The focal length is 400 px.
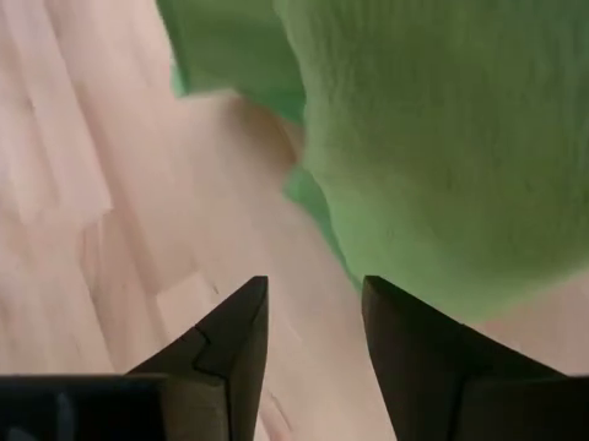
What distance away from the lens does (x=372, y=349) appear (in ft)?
0.325

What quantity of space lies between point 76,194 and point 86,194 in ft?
0.035

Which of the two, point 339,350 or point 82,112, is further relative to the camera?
point 82,112

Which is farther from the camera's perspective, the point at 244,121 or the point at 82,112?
the point at 82,112

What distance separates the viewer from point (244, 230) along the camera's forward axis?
26.2 cm

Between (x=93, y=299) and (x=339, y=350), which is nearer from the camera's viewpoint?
(x=339, y=350)

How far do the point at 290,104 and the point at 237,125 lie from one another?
4.4 cm

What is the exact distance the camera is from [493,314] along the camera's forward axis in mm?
207

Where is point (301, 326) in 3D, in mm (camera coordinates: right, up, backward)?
(4, -64, -239)

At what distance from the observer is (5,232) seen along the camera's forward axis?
336mm

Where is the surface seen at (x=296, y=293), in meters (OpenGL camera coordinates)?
(0.001, -0.045, -0.244)

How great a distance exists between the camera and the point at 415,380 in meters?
0.076

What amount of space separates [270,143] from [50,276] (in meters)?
0.207

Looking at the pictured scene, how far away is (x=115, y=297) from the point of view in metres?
0.286

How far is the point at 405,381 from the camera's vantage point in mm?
80

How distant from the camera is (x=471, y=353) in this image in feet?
0.217

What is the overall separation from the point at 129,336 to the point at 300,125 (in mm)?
189
